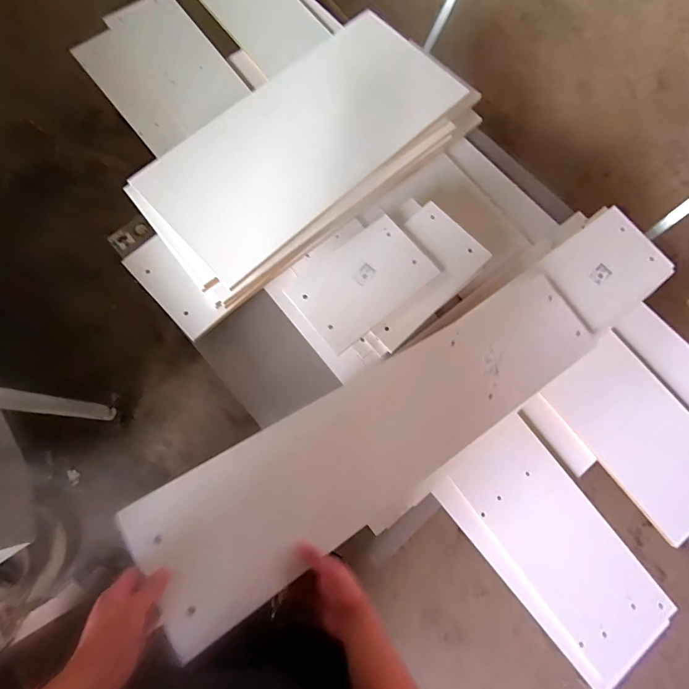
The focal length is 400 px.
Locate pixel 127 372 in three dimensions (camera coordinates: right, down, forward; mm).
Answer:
(-852, 108, 1574)

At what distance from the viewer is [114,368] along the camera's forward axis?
1.579m

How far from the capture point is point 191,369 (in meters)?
1.574

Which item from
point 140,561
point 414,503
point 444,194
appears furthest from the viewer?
point 444,194

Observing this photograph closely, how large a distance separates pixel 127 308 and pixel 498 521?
61.94 inches

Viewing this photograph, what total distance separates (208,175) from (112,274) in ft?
2.990

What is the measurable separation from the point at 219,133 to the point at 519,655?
1.829 m

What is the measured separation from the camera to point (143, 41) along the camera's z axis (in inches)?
51.61

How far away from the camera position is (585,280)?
3.478ft

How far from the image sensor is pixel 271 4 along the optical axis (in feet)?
5.543

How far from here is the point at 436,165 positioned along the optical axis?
127.7 centimetres

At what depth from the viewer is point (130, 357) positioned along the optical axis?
1.592 m

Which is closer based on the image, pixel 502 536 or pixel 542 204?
pixel 502 536

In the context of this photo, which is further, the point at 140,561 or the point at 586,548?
the point at 586,548

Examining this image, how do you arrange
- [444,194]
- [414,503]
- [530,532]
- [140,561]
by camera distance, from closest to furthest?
[140,561] → [414,503] → [530,532] → [444,194]

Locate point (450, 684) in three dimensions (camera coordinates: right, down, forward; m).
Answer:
(0.340, 1.089, 1.282)

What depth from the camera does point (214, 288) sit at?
987mm

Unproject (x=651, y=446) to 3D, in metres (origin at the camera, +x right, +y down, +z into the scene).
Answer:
(0.957, 0.317, 1.247)

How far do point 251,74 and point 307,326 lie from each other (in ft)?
3.550

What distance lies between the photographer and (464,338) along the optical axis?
863 millimetres

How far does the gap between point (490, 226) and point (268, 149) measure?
67.9 cm

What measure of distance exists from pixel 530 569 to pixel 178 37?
1874mm
